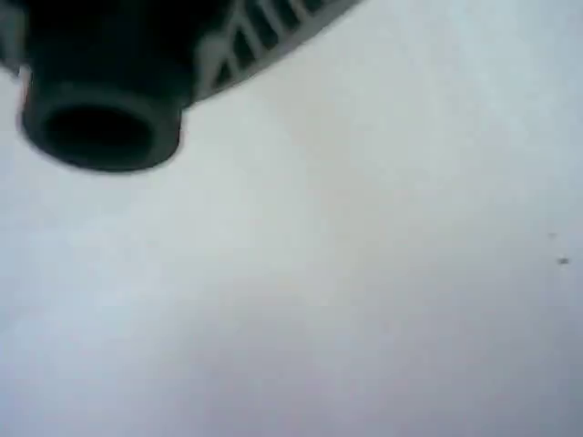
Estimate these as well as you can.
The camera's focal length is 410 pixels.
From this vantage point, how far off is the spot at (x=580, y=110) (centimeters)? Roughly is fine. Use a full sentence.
The spot at (x=580, y=110) is at a depth of 18 cm.

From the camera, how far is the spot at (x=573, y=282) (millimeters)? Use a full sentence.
The distance between the lens and the spot at (x=573, y=282) is 205 mm.

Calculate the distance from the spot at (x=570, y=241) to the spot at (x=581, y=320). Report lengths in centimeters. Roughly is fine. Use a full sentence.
The distance of the spot at (x=570, y=241) from the spot at (x=581, y=320) is about 5 cm.

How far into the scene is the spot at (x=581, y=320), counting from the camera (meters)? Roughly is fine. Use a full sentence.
The distance between the lens and the spot at (x=581, y=320) is 0.21 m.

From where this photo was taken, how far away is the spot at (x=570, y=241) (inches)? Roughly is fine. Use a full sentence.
The spot at (x=570, y=241) appears at a camera distance of 8 in.

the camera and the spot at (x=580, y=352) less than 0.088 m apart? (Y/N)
N

